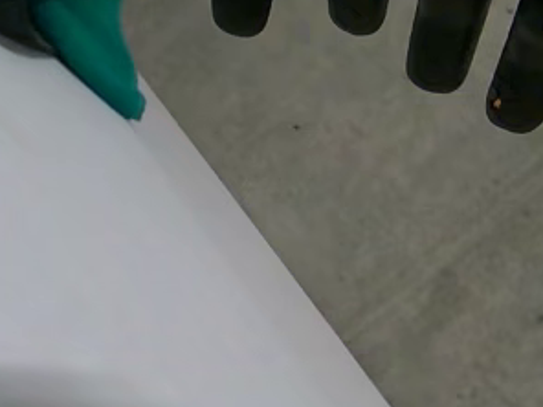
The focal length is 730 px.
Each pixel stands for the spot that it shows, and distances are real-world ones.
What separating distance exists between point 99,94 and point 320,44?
0.270 meters

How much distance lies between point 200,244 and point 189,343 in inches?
6.53

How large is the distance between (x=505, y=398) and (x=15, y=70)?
18.77 inches

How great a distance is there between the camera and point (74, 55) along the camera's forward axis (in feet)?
1.985

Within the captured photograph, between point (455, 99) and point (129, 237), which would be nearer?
point (129, 237)

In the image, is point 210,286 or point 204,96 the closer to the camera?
point 210,286

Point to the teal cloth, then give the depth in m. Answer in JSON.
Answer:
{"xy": [94, 41], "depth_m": 0.638}

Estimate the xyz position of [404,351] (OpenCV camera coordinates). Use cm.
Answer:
(12.3, 13.7, 67.2)

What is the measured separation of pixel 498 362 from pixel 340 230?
196mm

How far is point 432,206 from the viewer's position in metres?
0.696

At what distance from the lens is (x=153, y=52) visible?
898 millimetres

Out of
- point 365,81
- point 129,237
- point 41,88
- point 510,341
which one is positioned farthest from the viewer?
point 365,81

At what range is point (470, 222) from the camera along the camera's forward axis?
0.676 m

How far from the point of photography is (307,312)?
669 millimetres

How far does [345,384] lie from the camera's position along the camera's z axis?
58.8 cm

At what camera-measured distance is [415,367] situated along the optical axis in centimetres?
66.4

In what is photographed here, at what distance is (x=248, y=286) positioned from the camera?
575 mm

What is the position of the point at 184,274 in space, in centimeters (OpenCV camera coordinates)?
(-5.8, 4.7, 47.5)
